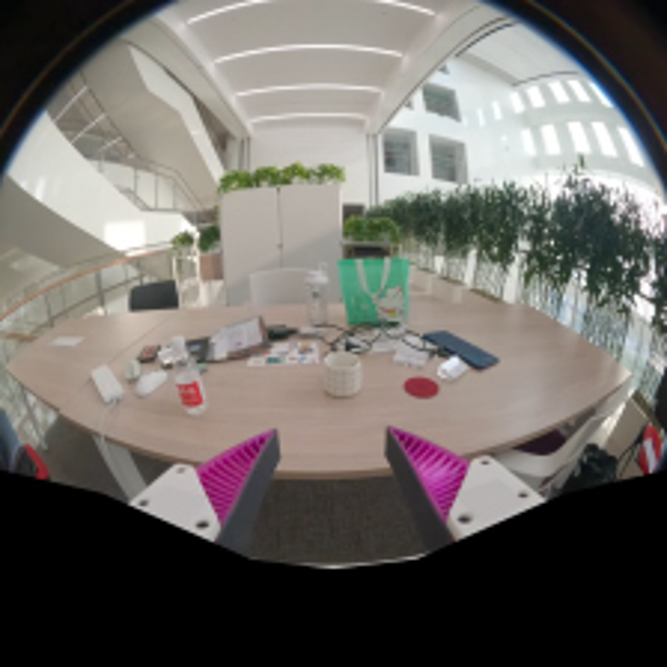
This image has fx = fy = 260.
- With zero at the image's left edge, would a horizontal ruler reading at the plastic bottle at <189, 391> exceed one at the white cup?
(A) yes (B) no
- B
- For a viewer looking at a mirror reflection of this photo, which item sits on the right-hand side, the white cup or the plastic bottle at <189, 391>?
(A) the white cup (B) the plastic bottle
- B
